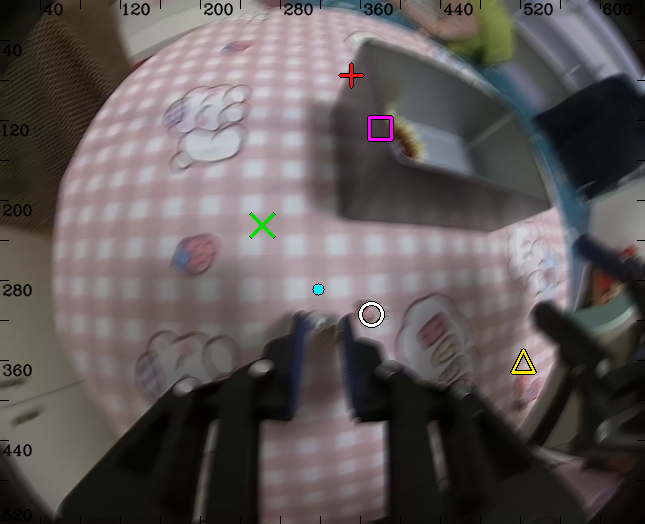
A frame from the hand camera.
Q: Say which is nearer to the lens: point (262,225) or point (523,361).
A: point (262,225)
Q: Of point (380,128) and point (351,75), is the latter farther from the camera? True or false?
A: true
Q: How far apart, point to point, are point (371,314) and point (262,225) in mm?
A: 80 mm
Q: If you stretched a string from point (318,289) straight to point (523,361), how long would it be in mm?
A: 216 mm
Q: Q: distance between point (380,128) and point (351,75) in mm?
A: 61 mm
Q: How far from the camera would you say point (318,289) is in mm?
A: 135 mm
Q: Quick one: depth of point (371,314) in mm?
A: 139 mm
